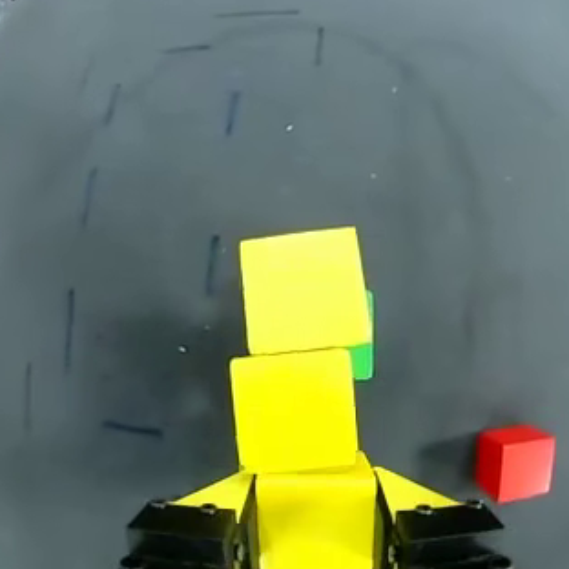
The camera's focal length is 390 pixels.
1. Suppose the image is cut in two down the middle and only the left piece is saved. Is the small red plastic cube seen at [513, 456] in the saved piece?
no
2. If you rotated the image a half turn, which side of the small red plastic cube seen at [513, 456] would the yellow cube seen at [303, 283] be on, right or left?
right
